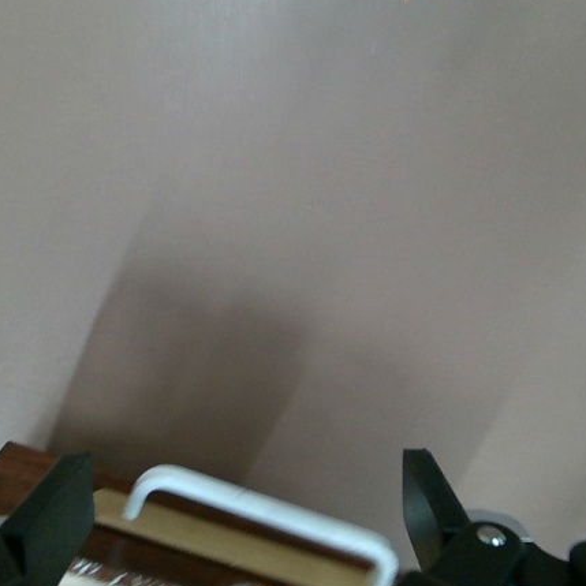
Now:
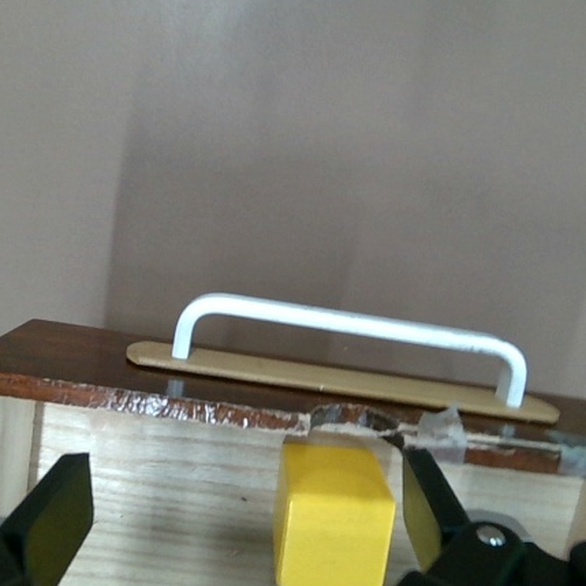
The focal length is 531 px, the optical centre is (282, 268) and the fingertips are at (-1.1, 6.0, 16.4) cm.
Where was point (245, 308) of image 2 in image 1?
[190, 489]
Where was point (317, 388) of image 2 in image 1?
[232, 563]
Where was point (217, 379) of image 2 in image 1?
[154, 544]
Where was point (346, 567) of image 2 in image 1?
out of view
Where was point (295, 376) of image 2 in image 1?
[217, 547]
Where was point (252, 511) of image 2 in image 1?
out of view
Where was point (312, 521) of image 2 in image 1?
out of view
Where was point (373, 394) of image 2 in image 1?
[275, 573]
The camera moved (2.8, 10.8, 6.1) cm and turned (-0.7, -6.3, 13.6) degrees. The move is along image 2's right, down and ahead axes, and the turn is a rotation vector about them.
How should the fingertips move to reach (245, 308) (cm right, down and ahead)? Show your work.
Same point in image 1: (190, 489)
Lens distortion: small
Corrected for the turn = (190, 489) rotated by (0.7, 6.3, -13.6) degrees = (302, 488)
Shift in y = 488 - 308 = 180 px
Pixels from centre = 488 - 268 = 220 px
Depth = (focal length * move down - pixels from centre * move ahead) / shift = (531 * 10.8 - 220 * 6.1) / 180 = (5734.8 - 1342) / 180 = 4392.8 / 180 = 24.4 cm
Right of the camera = (x - centre x) * depth / focal length = (245 - 282) * 24.4 / 531 = -1.7 cm
Down from the camera = (y - centre y) * depth / focal length = (308 - 268) * 24.4 / 531 = 1.8 cm
Offset = (right, down, depth) - fingertips = (-1.7, 1.8, 24.4) - (-1.1, 6.0, 16.4) = (-0.6, -4.2, 8.0) cm
If I closed now, would that point be between the fingertips? no
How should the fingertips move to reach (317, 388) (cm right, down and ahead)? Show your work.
Same point in image 1: (232, 563)
Lens distortion: small
Corrected for the turn = (232, 563) rotated by (0.7, 6.3, -13.6) degrees = (360, 552)
Shift in y = 552 - 388 = 164 px
Pixels from centre = 552 - 268 = 284 px
Depth = (focal length * move down - pixels from centre * move ahead) / shift = (531 * 10.8 - 284 * 6.1) / 164 = (5734.8 - 1732.4) / 164 = 4002.4 / 164 = 24.4 cm
Right of the camera = (x - centre x) * depth / focal length = (317 - 282) * 24.4 / 531 = 1.6 cm
Down from the camera = (y - centre y) * depth / focal length = (388 - 268) * 24.4 / 531 = 5.5 cm
Offset = (right, down, depth) - fingertips = (1.6, 5.5, 24.4) - (-1.1, 6.0, 16.4) = (2.7, -0.5, 8.0) cm
If I closed now, would that point be between the fingertips? no
